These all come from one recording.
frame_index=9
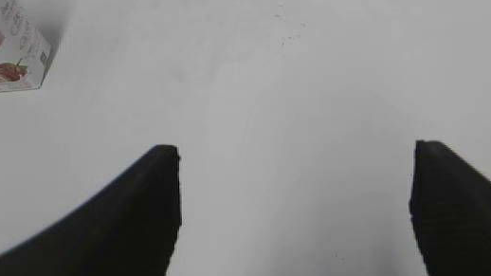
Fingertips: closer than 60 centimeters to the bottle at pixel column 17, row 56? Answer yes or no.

Yes.

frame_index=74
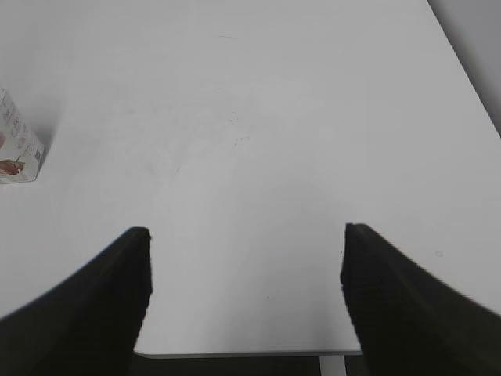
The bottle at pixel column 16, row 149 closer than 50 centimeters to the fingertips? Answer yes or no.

Yes.

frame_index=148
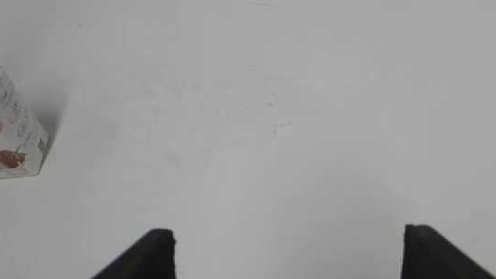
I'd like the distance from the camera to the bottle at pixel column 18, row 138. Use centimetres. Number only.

38.3

